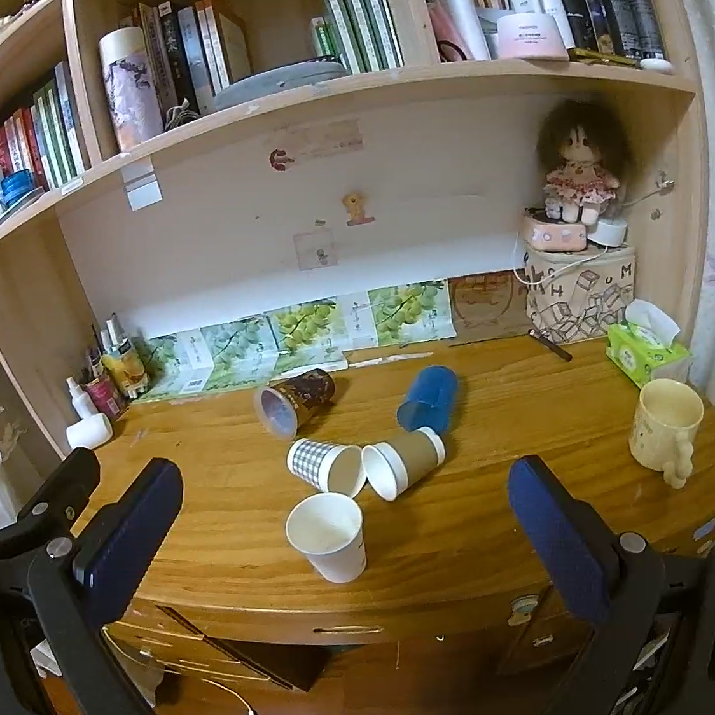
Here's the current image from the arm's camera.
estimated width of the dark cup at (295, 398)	7.0 centimetres.
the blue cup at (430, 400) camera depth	49.6 centimetres.
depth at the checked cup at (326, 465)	42.8 centimetres.
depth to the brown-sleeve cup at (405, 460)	41.9 centimetres.
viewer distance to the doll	50.2 centimetres.
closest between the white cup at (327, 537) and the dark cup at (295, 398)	The white cup.
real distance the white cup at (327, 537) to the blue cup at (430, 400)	22.7 centimetres.
